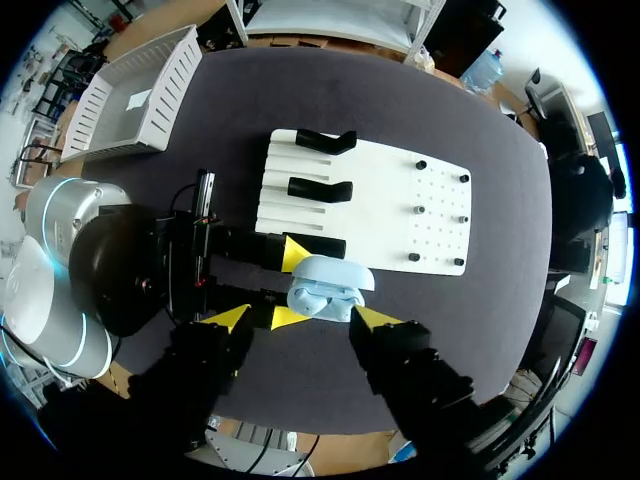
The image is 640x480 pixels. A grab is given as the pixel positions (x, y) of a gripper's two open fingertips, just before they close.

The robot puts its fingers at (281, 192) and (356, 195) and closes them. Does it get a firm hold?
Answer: Yes

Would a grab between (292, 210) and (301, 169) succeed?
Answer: Yes

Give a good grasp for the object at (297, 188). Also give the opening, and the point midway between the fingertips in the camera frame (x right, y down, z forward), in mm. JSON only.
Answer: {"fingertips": [[316, 211], [321, 175]], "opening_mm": 43, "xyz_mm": [13, -46, 238]}

